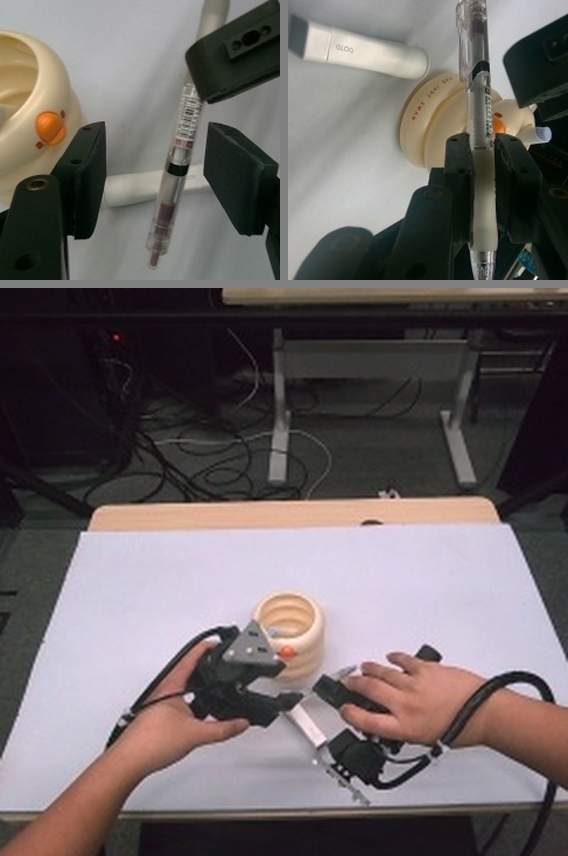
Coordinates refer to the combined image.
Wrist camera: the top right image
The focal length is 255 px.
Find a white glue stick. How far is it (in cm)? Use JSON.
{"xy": [357, 49], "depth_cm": 14.6}
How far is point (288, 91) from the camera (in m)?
0.147
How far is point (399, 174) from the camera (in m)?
0.277
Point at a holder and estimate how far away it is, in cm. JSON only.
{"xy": [430, 125], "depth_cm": 21.2}
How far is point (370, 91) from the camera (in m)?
0.193
